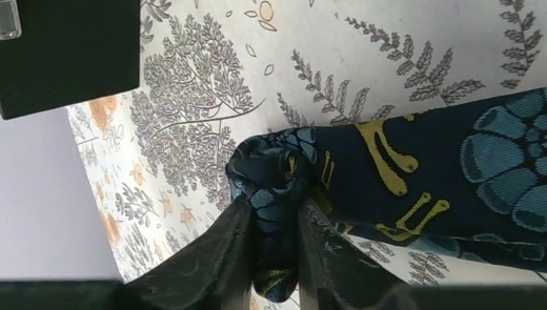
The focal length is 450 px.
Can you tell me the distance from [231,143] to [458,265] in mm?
115

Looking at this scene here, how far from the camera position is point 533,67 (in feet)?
0.309

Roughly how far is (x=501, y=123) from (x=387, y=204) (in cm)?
4.0

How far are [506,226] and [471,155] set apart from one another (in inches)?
0.67

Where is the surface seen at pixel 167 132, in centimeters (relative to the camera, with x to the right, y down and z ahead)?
(-6.2, -1.3, 26.6)

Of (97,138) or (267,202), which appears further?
(97,138)

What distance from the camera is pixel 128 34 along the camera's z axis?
9.79 inches

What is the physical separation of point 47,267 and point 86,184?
0.107 meters

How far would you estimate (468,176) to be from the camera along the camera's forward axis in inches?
4.01

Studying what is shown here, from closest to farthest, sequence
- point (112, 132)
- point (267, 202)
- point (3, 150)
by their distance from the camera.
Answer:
point (267, 202) < point (112, 132) < point (3, 150)

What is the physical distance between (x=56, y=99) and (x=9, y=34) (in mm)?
48

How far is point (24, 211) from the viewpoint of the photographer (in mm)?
528

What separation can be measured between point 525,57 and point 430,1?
1.05 inches

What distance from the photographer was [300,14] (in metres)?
0.147

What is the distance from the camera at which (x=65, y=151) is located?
55.3 cm

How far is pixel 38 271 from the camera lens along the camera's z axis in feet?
1.763

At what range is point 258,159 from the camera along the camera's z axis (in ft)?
0.466

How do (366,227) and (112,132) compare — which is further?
(112,132)

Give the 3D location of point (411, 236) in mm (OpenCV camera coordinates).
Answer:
(38, 23, 124)

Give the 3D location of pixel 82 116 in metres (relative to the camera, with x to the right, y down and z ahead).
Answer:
(-0.174, -0.035, 0.413)

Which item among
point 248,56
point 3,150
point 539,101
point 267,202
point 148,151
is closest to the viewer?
point 539,101

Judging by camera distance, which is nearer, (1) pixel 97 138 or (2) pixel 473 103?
(2) pixel 473 103

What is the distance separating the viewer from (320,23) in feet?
0.463
